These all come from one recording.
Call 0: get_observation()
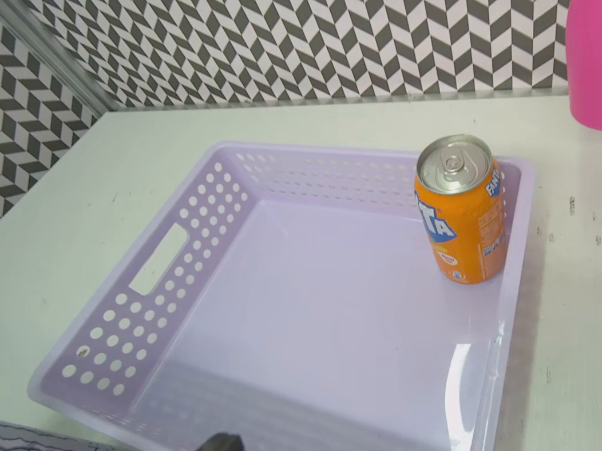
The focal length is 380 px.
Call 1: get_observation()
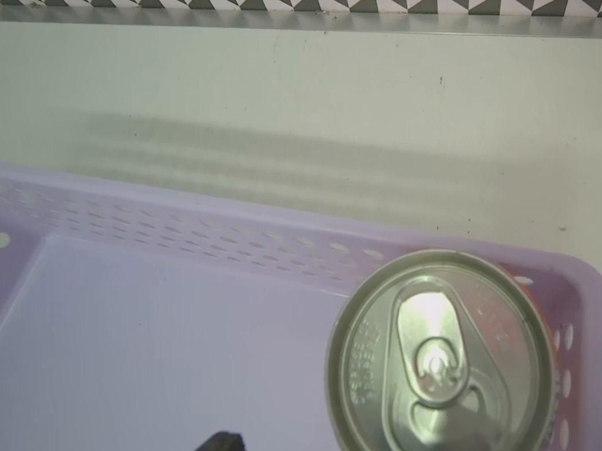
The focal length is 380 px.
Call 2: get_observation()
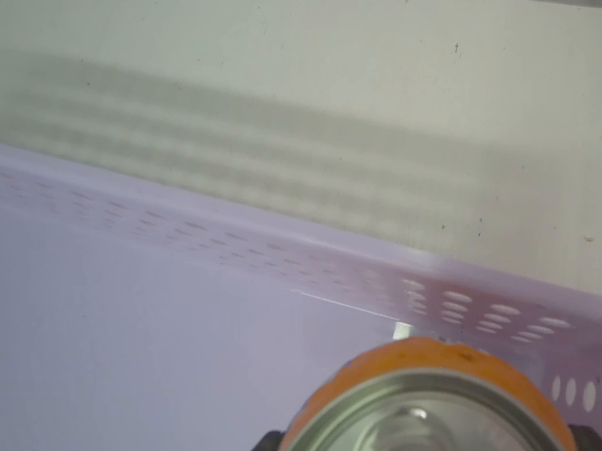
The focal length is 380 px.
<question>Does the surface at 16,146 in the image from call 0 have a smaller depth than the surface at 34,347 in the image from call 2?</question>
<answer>nope</answer>
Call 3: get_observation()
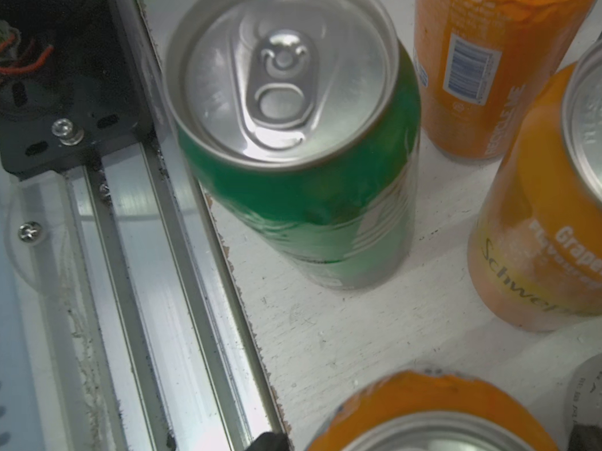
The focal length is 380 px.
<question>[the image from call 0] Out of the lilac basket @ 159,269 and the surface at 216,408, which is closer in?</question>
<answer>the surface at 216,408</answer>
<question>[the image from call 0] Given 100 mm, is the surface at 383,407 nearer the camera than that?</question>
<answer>nope</answer>
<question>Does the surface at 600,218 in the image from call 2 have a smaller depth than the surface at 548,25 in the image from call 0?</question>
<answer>yep</answer>
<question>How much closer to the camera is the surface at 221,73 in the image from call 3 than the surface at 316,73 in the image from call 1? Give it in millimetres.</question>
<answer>203 mm</answer>
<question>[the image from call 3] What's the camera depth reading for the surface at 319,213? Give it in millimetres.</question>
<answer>97 mm</answer>
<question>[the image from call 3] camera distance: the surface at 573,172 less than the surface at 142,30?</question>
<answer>yep</answer>
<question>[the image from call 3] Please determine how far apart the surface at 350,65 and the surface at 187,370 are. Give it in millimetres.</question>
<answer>158 mm</answer>
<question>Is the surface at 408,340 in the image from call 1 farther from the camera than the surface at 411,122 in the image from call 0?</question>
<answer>nope</answer>
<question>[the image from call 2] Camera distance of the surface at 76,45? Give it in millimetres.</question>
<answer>292 mm</answer>
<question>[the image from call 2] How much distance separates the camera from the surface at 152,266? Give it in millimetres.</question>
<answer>222 mm</answer>
